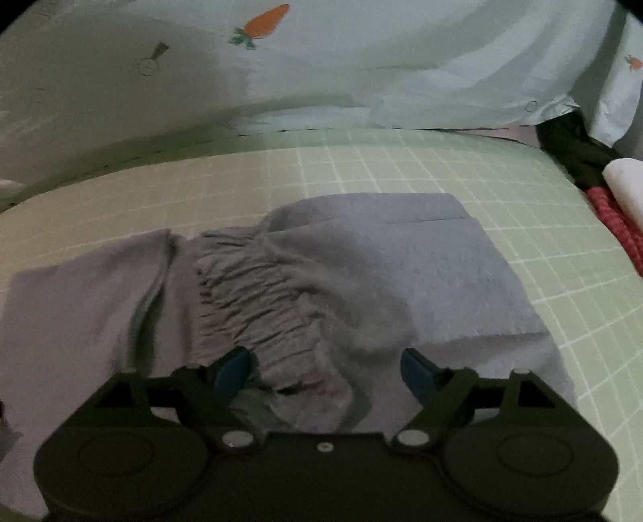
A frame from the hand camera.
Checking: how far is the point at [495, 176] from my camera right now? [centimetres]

42.5

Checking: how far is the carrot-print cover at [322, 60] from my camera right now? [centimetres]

28.8

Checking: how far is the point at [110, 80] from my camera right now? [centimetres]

22.2

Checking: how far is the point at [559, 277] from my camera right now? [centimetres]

26.6

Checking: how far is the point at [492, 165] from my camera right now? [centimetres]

45.3

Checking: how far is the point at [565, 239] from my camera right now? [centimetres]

31.4

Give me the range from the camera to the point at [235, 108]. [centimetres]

31.9

